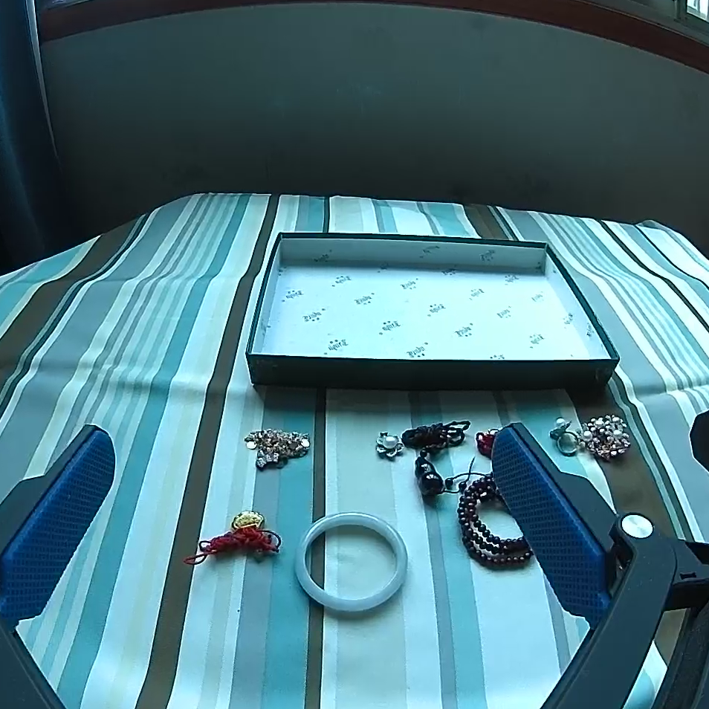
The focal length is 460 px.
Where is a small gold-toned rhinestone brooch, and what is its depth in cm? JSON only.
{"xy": [277, 445], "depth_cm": 32.4}
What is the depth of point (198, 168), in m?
0.94
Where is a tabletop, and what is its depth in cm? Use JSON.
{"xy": [125, 388], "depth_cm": 37.7}
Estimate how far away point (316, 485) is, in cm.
30.1
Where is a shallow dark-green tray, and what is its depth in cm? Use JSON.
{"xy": [422, 374], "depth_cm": 35.7}
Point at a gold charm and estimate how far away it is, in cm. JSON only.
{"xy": [241, 538], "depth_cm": 25.9}
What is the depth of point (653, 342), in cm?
39.8
